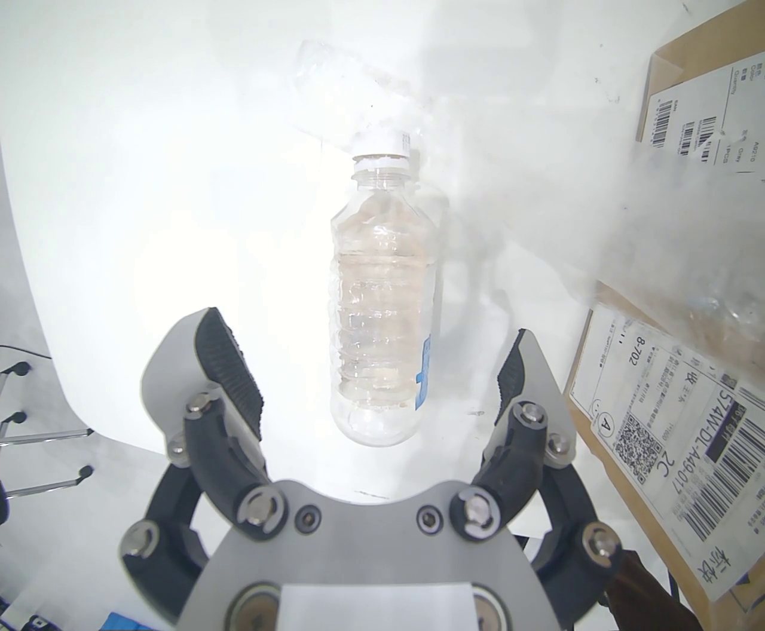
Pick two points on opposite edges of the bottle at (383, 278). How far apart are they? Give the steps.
Real size ≈ 17.4 cm
Endpoints: (383, 130), (383, 446)
Size in pixels = 446 - 130 = 316 px
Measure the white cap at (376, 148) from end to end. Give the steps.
Real size ≈ 2.7 cm
Endpoints: (352, 150), (410, 147)
Size in pixels = sqrt((410 - 352)^2 + (150 - 147)^2) = 58 px
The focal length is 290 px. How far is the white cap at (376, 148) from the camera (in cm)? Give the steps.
Distance from the camera = focal length * real size / size in pixels = 290 * 2.7 / 58 = 13.5 cm
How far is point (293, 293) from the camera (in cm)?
22.0
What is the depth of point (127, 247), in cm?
22.2
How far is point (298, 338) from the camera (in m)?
0.234
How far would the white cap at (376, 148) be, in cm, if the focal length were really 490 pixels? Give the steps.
Distance from the camera = focal length * real size / size in pixels = 490 * 2.7 / 58 = 22.8 cm
